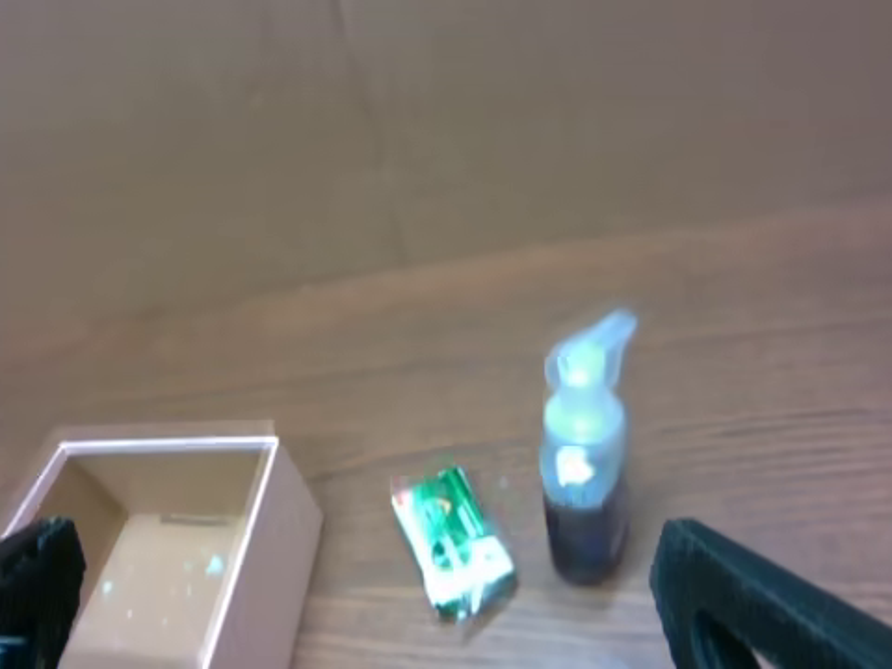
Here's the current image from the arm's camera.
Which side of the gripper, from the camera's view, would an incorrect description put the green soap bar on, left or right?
left

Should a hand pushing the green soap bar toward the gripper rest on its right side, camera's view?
yes

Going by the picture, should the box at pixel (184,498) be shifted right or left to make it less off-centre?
right

